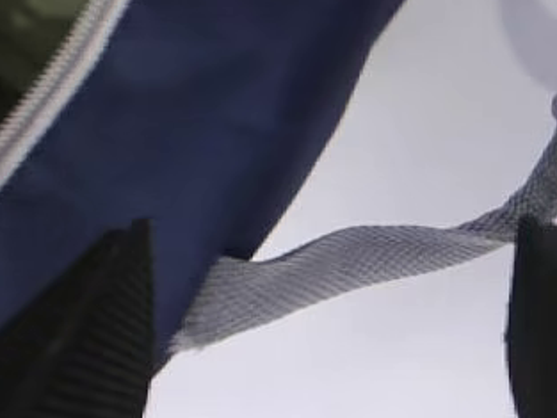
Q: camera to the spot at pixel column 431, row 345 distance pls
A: 0.320 meters.
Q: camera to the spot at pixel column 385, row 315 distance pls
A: 0.326 meters.
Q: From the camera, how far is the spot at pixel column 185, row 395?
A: 0.361 meters.
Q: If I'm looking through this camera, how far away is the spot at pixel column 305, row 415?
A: 0.342 meters.
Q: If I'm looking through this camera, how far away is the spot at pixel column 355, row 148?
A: 0.327 meters.
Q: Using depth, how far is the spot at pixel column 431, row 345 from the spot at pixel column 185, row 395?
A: 0.103 meters.
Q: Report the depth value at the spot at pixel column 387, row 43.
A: 0.321 meters.
